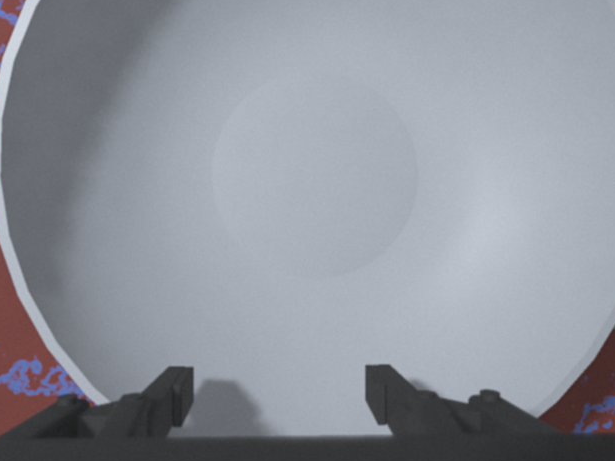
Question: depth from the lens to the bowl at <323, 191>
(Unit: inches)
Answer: In this image, the depth of the bowl at <323, 191> is roughly 7.8 in.

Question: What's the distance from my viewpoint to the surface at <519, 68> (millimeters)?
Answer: Seen from the camera, the surface at <519, 68> lies at a depth of 186 mm.

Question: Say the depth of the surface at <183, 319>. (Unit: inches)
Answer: Measured from the camera, the surface at <183, 319> is 7.2 in away.

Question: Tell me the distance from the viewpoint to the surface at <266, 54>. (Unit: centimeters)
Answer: The surface at <266, 54> is at a depth of 19.5 cm.

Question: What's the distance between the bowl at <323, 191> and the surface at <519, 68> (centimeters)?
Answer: Measured in 3D, the distance from the bowl at <323, 191> to the surface at <519, 68> is 8.1 cm.

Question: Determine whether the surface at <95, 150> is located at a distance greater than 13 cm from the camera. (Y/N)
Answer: Y

